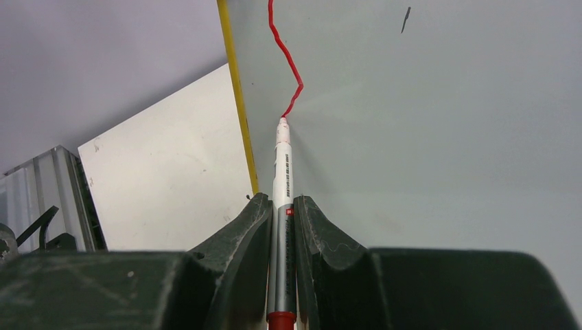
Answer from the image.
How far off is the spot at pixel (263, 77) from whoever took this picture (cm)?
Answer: approx. 18.2 cm
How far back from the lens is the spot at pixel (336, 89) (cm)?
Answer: approx. 17.0 cm
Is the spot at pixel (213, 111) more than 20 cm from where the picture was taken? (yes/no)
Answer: yes
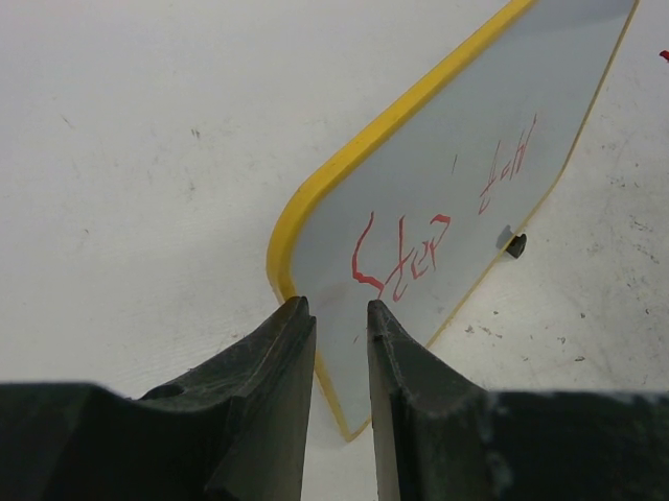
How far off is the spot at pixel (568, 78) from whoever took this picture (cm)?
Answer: approx. 27.9 cm
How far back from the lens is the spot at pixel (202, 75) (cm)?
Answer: approx. 47.3 cm
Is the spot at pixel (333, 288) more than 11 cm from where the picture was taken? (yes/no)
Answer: yes
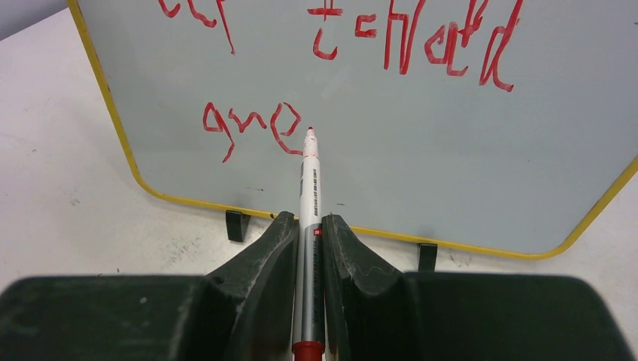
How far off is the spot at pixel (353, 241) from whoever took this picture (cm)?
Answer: approx. 10.4 cm
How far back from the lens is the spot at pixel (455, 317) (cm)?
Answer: approx. 3.0 cm
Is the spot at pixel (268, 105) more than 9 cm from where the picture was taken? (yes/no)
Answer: yes
